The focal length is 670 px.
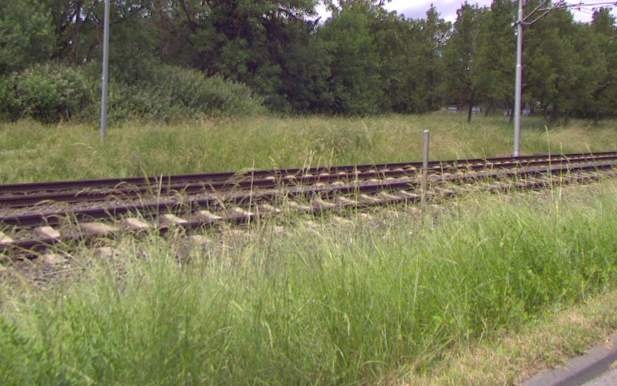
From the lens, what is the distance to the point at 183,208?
10047mm

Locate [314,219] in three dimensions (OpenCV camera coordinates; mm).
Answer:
(54, 363, 9867)

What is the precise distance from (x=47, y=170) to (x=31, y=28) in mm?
10576

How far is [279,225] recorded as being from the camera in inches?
363

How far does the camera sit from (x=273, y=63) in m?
42.1

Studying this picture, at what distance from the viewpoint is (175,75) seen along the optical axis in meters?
32.4

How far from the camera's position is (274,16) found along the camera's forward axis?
3922 centimetres

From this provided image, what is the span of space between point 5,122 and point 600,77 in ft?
141

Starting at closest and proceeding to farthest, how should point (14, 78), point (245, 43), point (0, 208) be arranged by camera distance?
point (0, 208) < point (14, 78) < point (245, 43)

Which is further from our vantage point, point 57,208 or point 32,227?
point 57,208

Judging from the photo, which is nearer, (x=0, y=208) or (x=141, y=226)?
(x=141, y=226)

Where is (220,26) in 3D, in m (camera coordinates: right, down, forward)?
(-5.59, -10.14, 41.74)

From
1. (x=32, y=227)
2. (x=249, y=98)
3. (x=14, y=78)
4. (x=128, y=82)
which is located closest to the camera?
(x=32, y=227)

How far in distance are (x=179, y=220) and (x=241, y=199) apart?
167 cm

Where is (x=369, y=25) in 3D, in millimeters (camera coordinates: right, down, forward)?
(5026, -13384, 55952)

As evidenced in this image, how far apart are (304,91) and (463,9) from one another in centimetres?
1938

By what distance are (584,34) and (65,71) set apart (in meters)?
39.8

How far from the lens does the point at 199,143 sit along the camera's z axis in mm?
19941

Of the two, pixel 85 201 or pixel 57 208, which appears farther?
pixel 85 201

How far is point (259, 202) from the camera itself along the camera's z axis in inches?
443

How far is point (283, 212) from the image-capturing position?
9.63 meters

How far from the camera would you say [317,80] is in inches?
1729

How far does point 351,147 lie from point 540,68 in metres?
25.2
